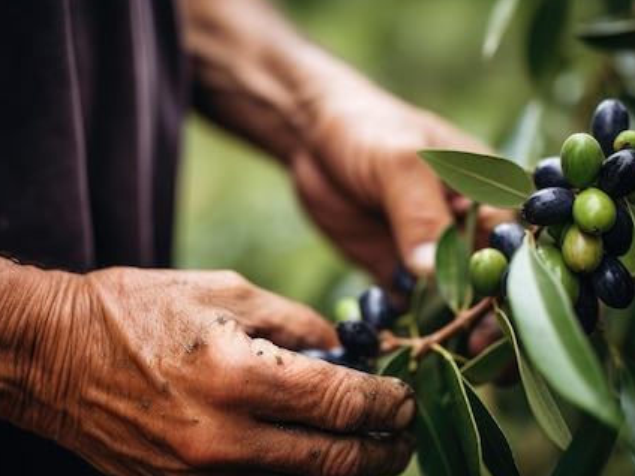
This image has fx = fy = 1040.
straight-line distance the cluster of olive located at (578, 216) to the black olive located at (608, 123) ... 1.9 inches.
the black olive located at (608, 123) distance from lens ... 15.9 inches.
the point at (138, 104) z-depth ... 21.3 inches.
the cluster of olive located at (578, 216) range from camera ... 14.9 inches.
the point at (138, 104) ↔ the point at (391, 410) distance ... 8.7 inches.
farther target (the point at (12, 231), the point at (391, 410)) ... The point at (12, 231).
